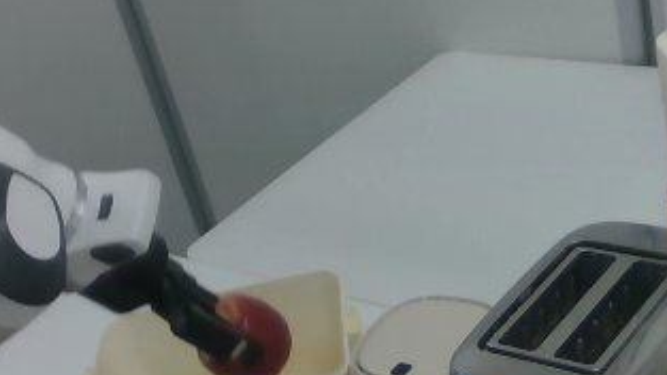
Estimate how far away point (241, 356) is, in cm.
109.3
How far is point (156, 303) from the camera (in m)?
1.04
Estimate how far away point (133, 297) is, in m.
1.03
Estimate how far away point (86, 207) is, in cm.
97.0
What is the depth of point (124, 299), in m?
1.02
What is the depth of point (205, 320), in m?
1.03
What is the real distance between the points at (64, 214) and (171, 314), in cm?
12.6
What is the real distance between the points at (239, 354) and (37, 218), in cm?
25.3
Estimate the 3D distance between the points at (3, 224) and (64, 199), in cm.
10.7
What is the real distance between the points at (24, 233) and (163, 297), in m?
0.18
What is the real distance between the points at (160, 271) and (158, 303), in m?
0.03
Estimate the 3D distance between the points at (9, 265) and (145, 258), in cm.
17.6
